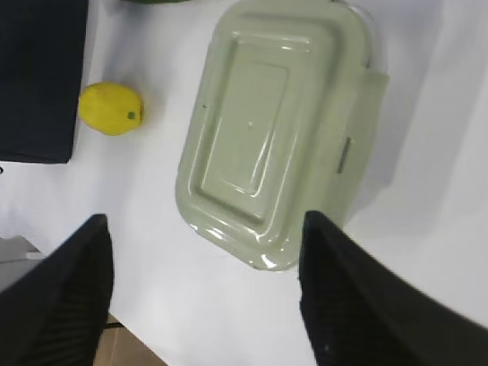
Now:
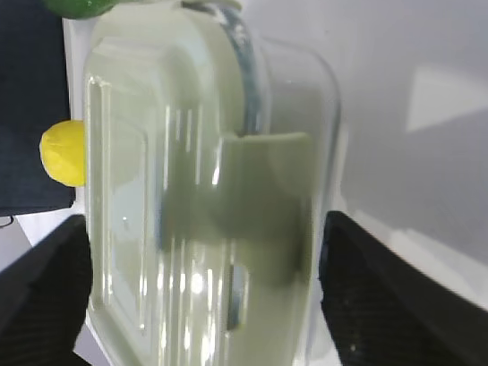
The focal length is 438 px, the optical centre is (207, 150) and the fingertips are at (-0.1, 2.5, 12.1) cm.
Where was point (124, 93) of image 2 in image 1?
[269, 46]
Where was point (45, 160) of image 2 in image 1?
[84, 108]
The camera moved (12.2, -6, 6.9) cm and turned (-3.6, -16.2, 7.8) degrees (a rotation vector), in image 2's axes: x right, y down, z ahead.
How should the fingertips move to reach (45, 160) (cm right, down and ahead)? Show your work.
Match in image 1: (84, 108)
Lens distortion: small
Without the rotation = (84, 108) rotated by (3.6, 16.2, -7.8) degrees = (204, 90)
Shift in x = 204 - 45 = 159 px
Pixels from centre = 204 - 207 = -3 px
Depth = (focal length · move right - pixels from centre · move ahead) / shift = (438 · 12.2 - (-3) · 6.9) / 159 = (5343.6 - (-20.7)) / 159 = 5364.3 / 159 = 33.7 cm
Right of the camera = (x - centre x) · depth / focal length = (45 - 207) · 33.7 / 438 = -12.5 cm
Down from the camera = (y - centre y) · depth / focal length = (160 - 150) · 33.7 / 438 = 0.8 cm
From the fingertips = (right, down, depth) - fingertips = (-12.5, 0.8, 33.7) - (-0.1, 2.5, 12.1) = (-12.4, -1.7, 21.6) cm
Between the fingers? no
